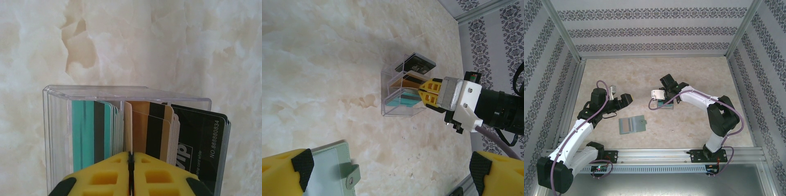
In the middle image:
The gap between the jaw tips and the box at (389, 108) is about 0.257 meters.
